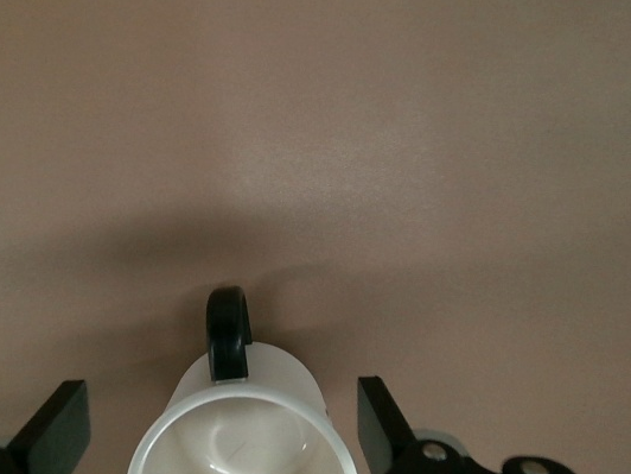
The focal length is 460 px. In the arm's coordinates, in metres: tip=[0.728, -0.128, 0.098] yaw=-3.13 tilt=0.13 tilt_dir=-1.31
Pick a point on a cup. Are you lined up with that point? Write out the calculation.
Cup: pixel (244, 433)
Where the gripper would land: (231, 356)
Offset right in the picture ≈ 0.001 m
Offset up in the picture ≈ -0.066 m
Picture right, in the arm's axes = (cos(yaw), sin(yaw)) = (cos(-3.13), sin(-3.13)) = (-1.000, -0.012)
Picture up, in the arm's axes = (-sin(yaw), cos(yaw)) = (0.012, -1.000)
Move = offset right × picture right + offset up × picture up = 0.001 × (-1.000, -0.012) + (-0.066) × (0.012, -1.000) = (-0.002, 0.066) m
Goal = tip + move = (0.728, -0.128) + (-0.002, 0.066) = (0.726, -0.062) m
Distance to move = √((-0.002)² + 0.066²) = 0.066 m
Lined up (within 0.02 m)? 0.066 ≥ 0.02, so no
